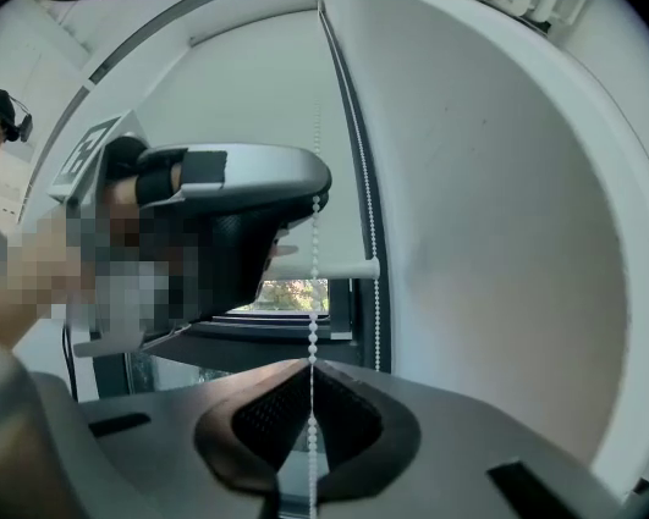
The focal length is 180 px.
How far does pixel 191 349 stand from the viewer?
0.909 feet

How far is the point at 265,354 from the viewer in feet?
0.888

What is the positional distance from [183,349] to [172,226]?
316 mm

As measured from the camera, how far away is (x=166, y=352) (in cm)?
27.9

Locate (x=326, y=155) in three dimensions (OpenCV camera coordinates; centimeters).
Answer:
(0.5, -15.1, 25.1)

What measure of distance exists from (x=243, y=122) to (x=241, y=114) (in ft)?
0.109

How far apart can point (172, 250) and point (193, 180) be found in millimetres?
49

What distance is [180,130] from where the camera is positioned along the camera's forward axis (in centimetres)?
29.5

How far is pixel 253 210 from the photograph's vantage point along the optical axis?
113 millimetres

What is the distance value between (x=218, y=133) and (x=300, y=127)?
15.7 centimetres

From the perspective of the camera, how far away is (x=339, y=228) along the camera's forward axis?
224 mm

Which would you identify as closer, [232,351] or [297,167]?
[297,167]

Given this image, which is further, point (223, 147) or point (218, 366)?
point (218, 366)

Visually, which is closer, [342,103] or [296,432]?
[296,432]

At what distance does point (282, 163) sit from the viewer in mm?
105

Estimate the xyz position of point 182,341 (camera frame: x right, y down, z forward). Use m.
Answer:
(-0.273, 0.156, 0.280)

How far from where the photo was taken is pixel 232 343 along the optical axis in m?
0.276
